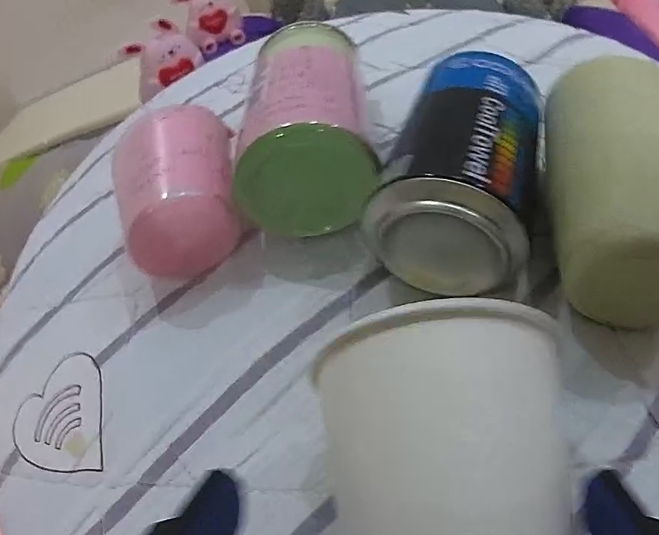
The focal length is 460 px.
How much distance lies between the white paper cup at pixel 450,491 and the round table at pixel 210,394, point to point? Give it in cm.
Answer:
Around 11.7 cm.
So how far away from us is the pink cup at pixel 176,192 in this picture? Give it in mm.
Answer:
190 mm, roughly.
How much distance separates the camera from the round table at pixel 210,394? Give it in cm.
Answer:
Approximately 17.7 cm.
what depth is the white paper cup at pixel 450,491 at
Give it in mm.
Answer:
Roughly 87 mm.
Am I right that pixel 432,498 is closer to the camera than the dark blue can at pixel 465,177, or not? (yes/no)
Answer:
yes
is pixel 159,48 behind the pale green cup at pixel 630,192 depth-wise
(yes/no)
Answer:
yes
